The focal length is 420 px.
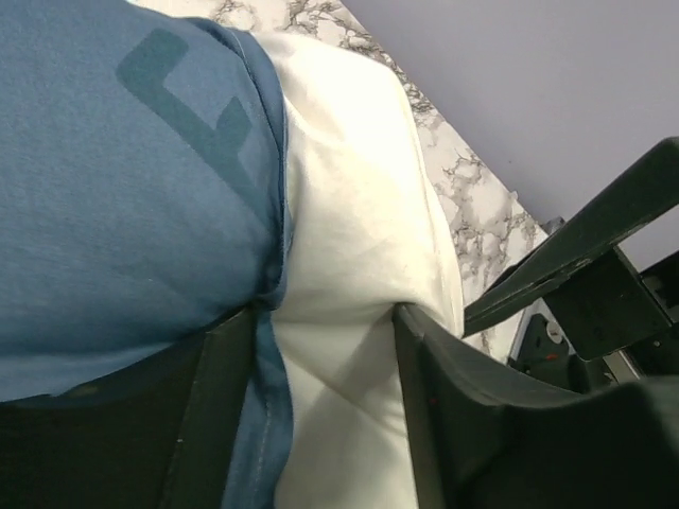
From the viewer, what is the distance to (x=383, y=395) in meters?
0.141

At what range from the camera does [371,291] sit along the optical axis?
0.426ft

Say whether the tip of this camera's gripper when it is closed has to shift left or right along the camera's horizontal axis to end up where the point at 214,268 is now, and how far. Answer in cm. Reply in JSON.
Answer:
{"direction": "left", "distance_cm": 2.5}

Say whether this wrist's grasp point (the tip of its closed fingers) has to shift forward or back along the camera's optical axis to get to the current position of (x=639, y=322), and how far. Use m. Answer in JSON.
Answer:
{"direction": "forward", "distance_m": 0.033}

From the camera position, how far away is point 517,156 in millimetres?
630

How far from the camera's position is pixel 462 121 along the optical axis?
63.0 centimetres

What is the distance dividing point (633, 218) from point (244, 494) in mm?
167

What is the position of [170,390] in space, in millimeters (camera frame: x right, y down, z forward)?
(-32, 24, 77)

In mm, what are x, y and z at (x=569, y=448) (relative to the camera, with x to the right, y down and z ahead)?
(24, 20, 44)

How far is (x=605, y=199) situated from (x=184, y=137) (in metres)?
0.157

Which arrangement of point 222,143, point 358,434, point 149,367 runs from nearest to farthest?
point 149,367, point 222,143, point 358,434

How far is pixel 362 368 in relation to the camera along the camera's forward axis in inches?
5.47

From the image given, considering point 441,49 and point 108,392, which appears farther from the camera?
point 441,49

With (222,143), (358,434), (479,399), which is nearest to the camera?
(479,399)

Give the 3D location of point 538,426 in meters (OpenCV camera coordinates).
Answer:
(0.021, 0.018, 0.045)

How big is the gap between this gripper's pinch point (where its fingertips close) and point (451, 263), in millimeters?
55

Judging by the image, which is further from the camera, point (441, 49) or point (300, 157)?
point (441, 49)

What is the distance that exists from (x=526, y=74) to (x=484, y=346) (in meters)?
0.366

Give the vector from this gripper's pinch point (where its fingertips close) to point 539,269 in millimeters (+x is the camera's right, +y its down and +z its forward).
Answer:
(90, -14, 25)

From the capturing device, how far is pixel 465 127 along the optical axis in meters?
0.634

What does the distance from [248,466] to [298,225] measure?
71mm

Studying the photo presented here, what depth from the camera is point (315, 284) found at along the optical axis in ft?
0.417

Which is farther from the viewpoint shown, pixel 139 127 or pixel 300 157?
pixel 300 157

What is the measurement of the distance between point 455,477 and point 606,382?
1.292 feet

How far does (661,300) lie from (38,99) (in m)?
0.228

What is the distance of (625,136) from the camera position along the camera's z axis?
1.781 feet

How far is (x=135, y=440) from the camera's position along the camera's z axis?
6.4cm
